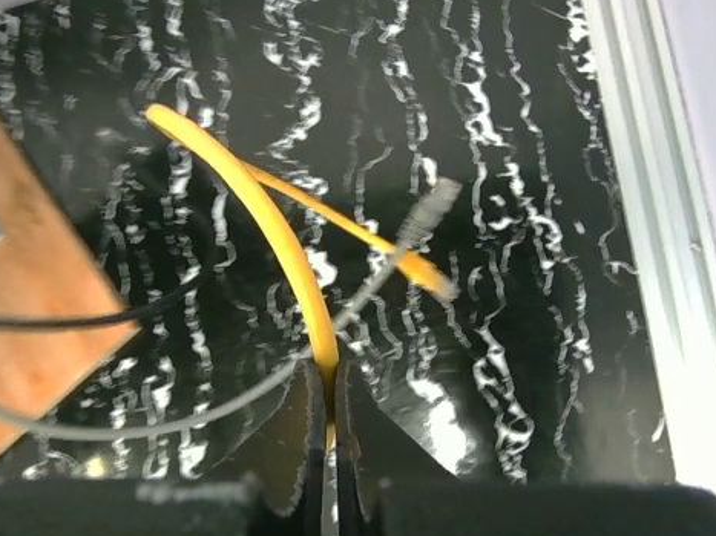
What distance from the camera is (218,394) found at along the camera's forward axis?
536 millimetres

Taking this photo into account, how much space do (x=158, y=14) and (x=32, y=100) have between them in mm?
164

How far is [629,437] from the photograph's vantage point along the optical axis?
46.2 centimetres

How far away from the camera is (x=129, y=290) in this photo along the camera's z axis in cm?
57.2

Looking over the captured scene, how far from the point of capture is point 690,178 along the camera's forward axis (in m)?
0.49

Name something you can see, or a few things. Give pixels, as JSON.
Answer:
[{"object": "yellow cable", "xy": [256, 210]}]

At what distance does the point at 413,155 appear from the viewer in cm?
53.7

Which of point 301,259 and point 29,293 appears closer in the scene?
point 301,259

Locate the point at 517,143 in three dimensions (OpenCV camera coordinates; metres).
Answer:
(0.136, -0.106, 0.520)

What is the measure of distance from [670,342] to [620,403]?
0.06 meters

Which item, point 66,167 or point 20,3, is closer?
point 66,167

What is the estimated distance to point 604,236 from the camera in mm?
492

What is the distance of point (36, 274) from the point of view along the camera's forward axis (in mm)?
582

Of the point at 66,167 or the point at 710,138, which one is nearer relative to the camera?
the point at 710,138

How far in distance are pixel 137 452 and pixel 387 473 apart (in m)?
0.53

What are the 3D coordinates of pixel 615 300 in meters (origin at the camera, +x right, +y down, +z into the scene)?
(0.205, 0.027, 0.482)

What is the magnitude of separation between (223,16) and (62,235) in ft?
0.89

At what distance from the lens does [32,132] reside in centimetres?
62.7
